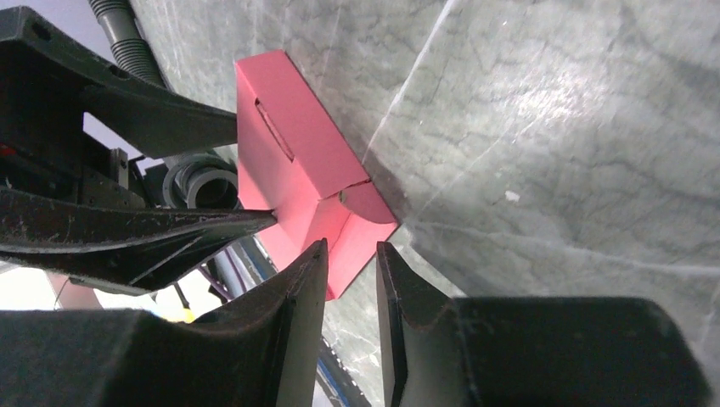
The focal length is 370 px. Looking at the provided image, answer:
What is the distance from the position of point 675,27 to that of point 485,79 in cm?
4.0

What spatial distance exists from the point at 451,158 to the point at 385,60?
40mm

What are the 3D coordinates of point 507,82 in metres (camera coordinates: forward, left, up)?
(0.091, -0.035, 0.029)

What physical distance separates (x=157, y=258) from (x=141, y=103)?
0.082 m

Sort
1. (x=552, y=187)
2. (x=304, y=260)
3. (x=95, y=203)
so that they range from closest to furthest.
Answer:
1. (x=552, y=187)
2. (x=304, y=260)
3. (x=95, y=203)

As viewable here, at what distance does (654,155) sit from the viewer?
0.233ft

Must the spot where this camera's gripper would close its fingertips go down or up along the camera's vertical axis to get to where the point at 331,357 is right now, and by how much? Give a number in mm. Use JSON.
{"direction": "down", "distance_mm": 124}

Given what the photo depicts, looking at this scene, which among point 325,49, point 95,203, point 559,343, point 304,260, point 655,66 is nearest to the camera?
point 559,343

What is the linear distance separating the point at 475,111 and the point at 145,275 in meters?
0.188

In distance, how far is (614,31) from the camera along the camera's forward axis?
0.069m

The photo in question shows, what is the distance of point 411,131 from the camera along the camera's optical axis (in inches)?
5.00

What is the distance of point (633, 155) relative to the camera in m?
0.074

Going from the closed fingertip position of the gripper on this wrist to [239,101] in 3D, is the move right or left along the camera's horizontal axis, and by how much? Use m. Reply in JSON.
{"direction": "left", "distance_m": 0.059}

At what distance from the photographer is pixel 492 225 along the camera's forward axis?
0.371 ft

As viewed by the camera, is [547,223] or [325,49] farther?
[325,49]

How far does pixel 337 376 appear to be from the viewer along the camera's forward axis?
0.346m

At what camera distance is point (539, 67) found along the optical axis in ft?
0.271

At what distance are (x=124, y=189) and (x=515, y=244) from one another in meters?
0.212

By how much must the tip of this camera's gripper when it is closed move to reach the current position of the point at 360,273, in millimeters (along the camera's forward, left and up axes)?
(60, -2, -22)

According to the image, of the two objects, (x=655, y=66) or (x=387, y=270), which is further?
(x=387, y=270)

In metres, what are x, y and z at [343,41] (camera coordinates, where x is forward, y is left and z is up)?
(0.139, 0.009, 0.060)

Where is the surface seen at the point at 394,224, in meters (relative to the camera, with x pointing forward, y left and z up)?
(0.156, -0.012, -0.010)

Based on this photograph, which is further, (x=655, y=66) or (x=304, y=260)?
(x=304, y=260)

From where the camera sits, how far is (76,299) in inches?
37.28

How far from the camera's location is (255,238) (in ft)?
1.351

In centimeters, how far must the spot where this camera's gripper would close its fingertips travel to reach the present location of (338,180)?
2.9
